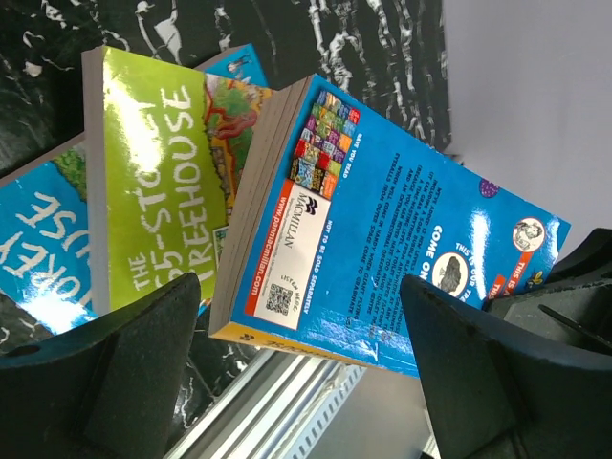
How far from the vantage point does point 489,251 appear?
0.764 feet

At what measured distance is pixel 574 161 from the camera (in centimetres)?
53.6

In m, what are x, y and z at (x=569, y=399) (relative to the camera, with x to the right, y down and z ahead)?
(0.040, 0.025, 0.056)

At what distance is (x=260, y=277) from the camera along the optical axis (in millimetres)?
165

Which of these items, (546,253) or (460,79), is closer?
(546,253)

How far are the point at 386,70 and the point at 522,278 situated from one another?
0.283 meters

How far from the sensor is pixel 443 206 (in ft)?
0.722

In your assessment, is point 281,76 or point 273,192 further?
point 281,76

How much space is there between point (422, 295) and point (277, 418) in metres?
0.307

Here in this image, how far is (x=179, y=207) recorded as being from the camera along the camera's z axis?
20.0 centimetres

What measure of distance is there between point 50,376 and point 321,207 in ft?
0.450

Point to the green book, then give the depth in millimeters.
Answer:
(163, 183), 191 millimeters

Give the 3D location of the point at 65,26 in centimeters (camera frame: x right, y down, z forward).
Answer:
(-12.2, -10.4, 18.6)

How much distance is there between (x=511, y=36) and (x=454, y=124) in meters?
0.142

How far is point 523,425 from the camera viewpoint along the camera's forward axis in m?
0.067

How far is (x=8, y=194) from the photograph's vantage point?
16.1 centimetres

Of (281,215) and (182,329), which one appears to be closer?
(182,329)

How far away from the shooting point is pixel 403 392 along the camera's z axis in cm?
60.4
